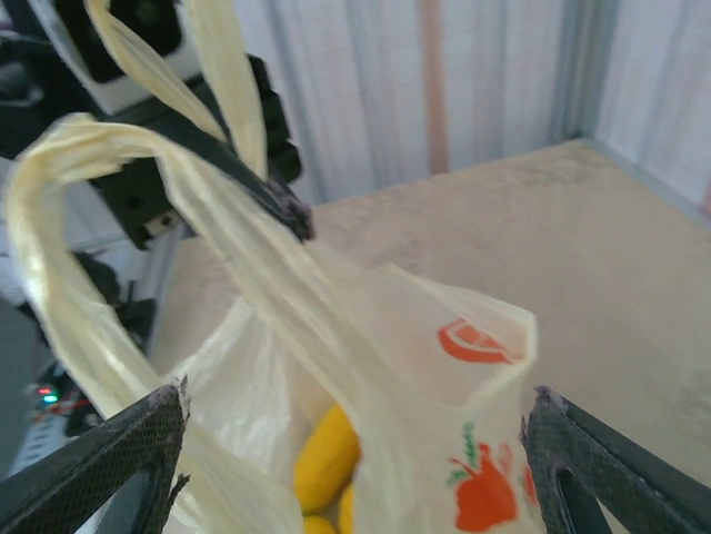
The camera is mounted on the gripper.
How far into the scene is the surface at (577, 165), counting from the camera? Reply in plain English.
Close to 27.3 in.
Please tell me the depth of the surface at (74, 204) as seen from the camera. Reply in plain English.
I'd estimate 29.3 in.
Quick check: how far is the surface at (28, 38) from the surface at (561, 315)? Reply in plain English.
I get 19.9 in.
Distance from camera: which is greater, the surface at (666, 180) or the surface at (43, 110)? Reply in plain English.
Looks like the surface at (666, 180).
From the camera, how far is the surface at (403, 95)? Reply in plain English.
I'd say 28.6 in.
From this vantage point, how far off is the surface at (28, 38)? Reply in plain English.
It's roughly 9.5 in from the lens.
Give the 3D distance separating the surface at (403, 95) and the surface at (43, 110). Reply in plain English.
About 22.4 in apart.
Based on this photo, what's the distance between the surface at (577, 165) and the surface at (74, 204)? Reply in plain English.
33.0 in or so.
